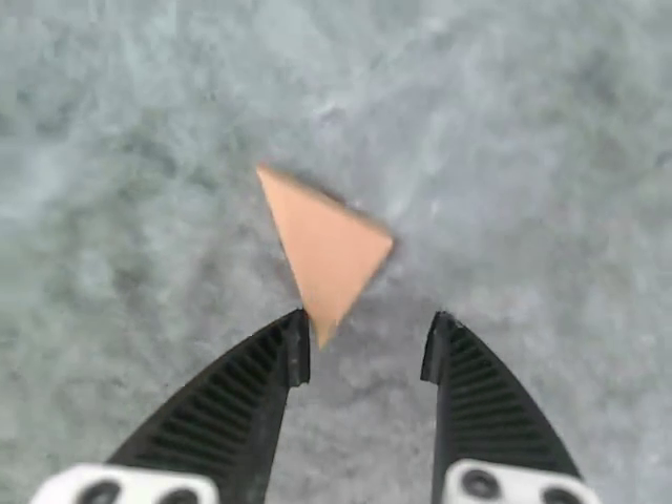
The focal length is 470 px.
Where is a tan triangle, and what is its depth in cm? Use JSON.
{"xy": [327, 246], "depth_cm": 11.6}
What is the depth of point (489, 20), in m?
0.105
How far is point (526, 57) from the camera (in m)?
0.109
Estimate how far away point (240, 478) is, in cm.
7.9
